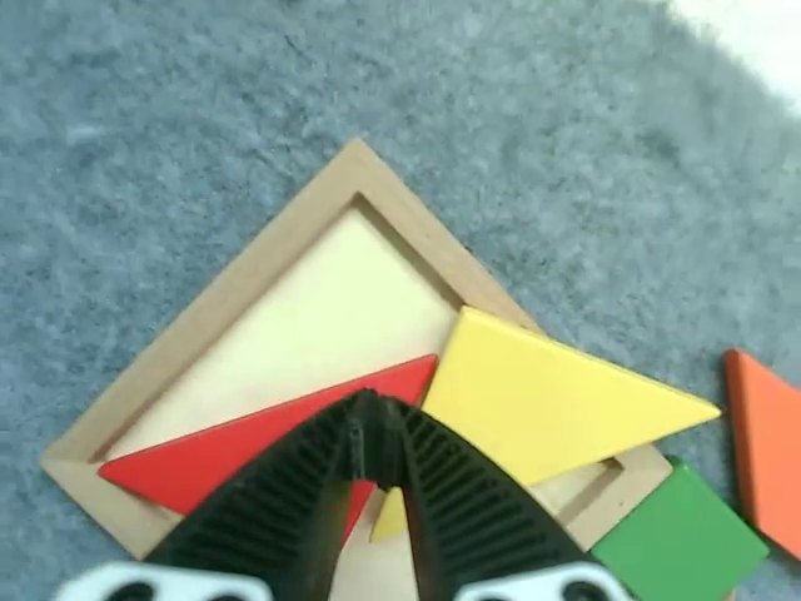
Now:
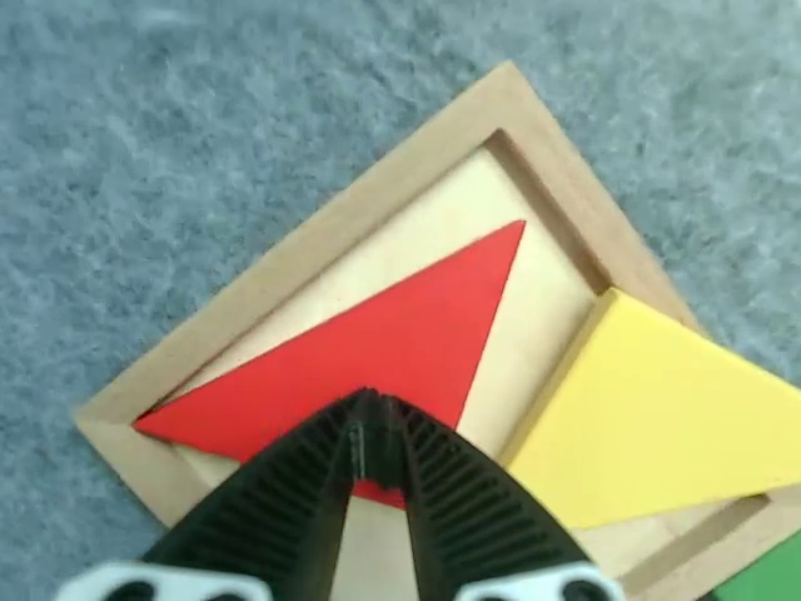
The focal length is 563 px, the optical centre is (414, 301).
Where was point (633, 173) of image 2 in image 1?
[476, 214]
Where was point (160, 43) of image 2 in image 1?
[87, 150]
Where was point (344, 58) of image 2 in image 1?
[233, 146]
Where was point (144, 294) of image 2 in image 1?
[95, 353]
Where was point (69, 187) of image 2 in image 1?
[27, 273]
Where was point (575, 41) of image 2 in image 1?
[415, 112]
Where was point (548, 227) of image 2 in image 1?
[412, 263]
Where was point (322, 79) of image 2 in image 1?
[217, 165]
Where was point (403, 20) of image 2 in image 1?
[278, 110]
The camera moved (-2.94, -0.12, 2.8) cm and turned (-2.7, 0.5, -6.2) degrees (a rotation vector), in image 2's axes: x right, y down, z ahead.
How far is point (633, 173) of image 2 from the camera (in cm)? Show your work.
Same point in image 1: (476, 214)
Lens distortion: small
Without the rotation = (476, 214) rotated by (2.7, -0.5, 6.2) degrees = (482, 194)
Parallax in x = 482 − 633 = -151 px
Pixels from centre = 482 − 414 = 68 px
Depth = (focal length × move right − pixels from centre × move ahead) ÷ parallax = (563 × (-2.94) − 68 × 2.8) ÷ (-151) = (-1655.22 − 190.4) ÷ (-151) = -1845.62 ÷ (-151) = 12.2 cm
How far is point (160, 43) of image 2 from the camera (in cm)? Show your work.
Same point in image 1: (87, 150)
Lens distortion: small
Without the rotation = (87, 150) rotated by (2.7, -0.5, 6.2) degrees = (95, 85)
Parallax in x = 95 − 160 = -65 px
Pixels from centre = 95 − 414 = -319 px
Depth = (focal length × move right − pixels from centre × move ahead) ÷ parallax = (563 × (-2.94) − (-319) × 2.8) ÷ (-65) = (-1655.22 − (-893.2)) ÷ (-65) = -762.02 ÷ (-65) = 11.7 cm
